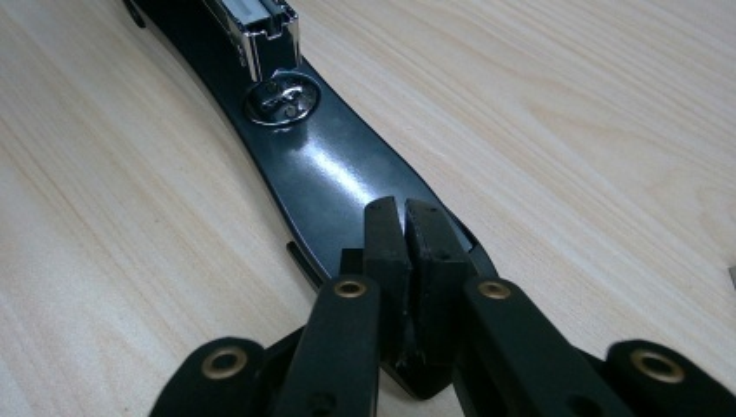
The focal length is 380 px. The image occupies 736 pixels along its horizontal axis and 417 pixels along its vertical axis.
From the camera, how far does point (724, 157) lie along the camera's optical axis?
0.163 metres

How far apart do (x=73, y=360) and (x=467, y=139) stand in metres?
0.152

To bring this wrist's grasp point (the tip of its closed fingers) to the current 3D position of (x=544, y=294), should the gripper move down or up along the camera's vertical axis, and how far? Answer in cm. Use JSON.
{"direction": "down", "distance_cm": 2.3}

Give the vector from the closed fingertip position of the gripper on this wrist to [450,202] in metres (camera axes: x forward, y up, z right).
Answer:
(0.028, 0.009, 0.022)

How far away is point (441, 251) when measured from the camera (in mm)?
75

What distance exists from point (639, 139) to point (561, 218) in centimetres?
6.1

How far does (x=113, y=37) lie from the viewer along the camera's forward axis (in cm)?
16.6

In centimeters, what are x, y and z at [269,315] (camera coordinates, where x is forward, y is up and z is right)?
(11.6, -3.3, -3.0)

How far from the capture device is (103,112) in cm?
14.7

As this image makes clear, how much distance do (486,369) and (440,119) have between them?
0.117 meters

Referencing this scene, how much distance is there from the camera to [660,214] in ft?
0.480

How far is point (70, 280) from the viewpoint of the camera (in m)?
0.116

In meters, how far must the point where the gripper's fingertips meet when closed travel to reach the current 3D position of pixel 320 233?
0.023

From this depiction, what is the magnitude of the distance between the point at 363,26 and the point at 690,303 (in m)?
0.174

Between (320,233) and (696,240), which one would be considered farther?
(696,240)

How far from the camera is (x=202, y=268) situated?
0.122 m

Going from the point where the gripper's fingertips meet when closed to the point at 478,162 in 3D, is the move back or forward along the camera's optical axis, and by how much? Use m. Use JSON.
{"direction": "forward", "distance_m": 0.038}

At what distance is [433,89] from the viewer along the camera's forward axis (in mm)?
167

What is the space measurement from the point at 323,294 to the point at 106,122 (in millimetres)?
130

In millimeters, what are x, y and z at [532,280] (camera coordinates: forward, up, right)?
(129, -25, 56)

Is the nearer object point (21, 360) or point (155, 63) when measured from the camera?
point (21, 360)

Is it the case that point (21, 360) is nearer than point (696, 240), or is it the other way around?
point (21, 360)

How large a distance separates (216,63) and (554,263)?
145mm

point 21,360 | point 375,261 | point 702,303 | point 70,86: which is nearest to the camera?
point 375,261

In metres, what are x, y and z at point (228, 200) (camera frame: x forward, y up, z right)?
(0.133, 0.003, -0.049)

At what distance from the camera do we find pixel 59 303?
0.371 feet

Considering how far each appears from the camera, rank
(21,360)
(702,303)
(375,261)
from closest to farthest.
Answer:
(375,261), (21,360), (702,303)
